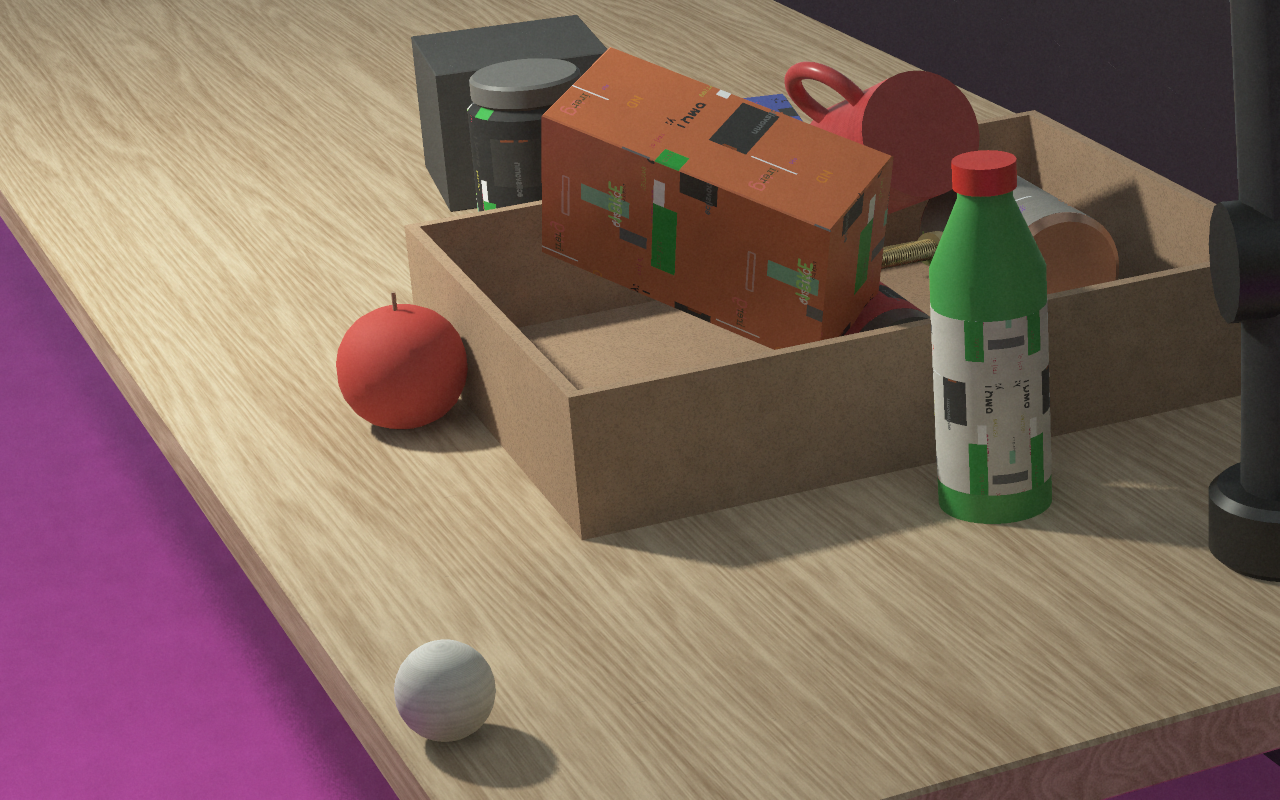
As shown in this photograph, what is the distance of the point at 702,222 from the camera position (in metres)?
1.414

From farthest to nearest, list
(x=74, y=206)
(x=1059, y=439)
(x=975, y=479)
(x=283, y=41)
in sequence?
1. (x=283, y=41)
2. (x=74, y=206)
3. (x=1059, y=439)
4. (x=975, y=479)

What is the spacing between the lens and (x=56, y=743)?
2.532 m

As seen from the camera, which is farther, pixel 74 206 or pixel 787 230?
pixel 74 206

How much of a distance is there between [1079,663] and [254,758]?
1.393m

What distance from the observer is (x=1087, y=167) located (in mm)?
1644

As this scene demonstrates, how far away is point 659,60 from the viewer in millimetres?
2173

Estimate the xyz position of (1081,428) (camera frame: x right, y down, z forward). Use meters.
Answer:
(0.227, 0.015, 1.438)

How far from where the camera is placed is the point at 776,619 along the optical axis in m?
1.266

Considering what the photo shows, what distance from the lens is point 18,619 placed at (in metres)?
2.780

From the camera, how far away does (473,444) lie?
148.4cm

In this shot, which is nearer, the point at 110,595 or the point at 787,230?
the point at 787,230

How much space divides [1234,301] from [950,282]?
14.2 cm

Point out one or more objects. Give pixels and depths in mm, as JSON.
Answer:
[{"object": "mug", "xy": [896, 124], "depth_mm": 1560}, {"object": "bottle", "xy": [990, 351], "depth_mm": 1308}]

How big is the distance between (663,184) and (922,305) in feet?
0.856

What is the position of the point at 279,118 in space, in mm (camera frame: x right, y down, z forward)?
(-271, -211, 2104)

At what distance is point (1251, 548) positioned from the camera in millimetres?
1257

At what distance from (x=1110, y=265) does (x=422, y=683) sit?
0.549 meters
